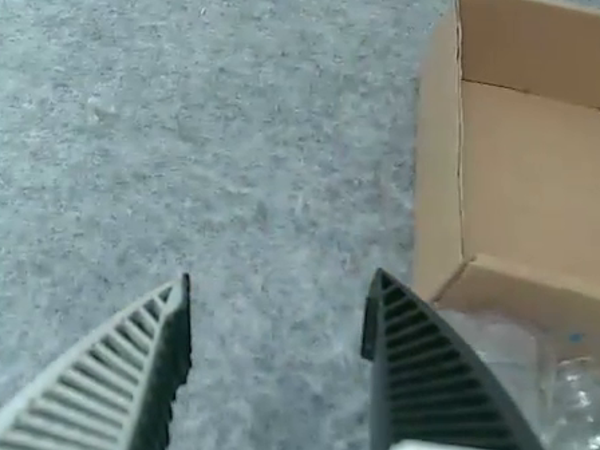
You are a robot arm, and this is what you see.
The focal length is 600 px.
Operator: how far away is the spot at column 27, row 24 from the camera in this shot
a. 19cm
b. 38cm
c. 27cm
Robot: c
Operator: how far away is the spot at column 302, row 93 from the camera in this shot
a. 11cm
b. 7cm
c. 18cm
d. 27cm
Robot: d
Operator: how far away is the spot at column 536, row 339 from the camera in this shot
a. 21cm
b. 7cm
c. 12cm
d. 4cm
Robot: a
